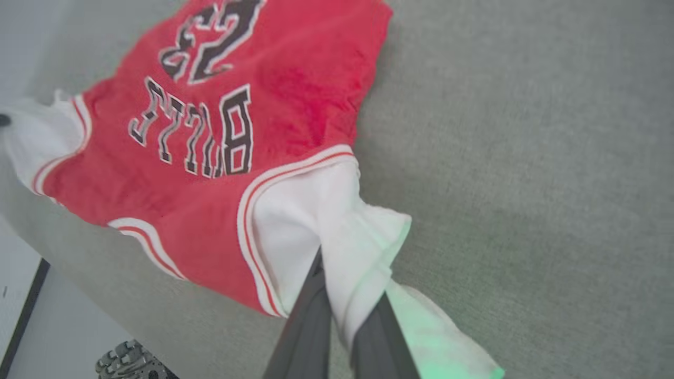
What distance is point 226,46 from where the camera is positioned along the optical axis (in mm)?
194

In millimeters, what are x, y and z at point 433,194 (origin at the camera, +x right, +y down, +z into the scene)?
(66, 4, 177)

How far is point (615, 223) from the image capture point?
0.150 meters

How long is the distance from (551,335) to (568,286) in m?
0.031

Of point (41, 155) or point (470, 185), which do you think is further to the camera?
point (41, 155)

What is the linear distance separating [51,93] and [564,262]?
592 millimetres

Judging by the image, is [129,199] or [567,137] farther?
[129,199]

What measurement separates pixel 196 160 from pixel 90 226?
0.611ft

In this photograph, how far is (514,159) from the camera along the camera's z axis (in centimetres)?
16.9

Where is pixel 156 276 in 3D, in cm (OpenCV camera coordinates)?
(-16.8, 8.3, 24.2)

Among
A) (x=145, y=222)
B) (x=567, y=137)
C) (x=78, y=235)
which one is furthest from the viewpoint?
(x=78, y=235)

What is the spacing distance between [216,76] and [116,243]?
0.209 metres

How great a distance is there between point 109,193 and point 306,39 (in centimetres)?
20.9

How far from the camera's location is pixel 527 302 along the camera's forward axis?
0.509ft

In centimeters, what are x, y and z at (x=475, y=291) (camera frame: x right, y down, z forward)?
(8.7, 6.5, 16.3)

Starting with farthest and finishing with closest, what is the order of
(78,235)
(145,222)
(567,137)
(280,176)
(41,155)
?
(78,235) > (41,155) > (145,222) > (567,137) > (280,176)

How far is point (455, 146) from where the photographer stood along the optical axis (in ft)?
0.587

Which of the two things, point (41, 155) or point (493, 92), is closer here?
point (493, 92)

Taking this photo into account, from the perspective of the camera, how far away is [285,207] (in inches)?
4.90

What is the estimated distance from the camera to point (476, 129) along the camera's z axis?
0.178m

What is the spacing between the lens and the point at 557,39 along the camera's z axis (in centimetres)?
18.1

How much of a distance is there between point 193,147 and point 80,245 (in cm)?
21.6

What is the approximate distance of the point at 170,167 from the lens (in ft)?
0.699
